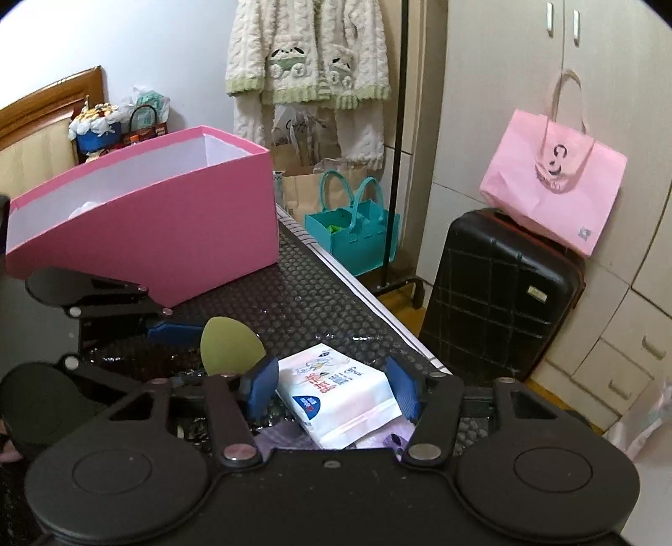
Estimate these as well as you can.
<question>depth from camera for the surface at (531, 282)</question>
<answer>About 0.586 m.</answer>
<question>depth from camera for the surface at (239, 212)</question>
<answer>About 0.246 m.</answer>
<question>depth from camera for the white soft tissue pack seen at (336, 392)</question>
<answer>About 0.131 m.</answer>
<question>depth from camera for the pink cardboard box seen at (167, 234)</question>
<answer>About 0.214 m.</answer>
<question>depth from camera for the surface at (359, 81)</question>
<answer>About 0.905 m.</answer>
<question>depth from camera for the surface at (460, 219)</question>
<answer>About 0.717 m.</answer>
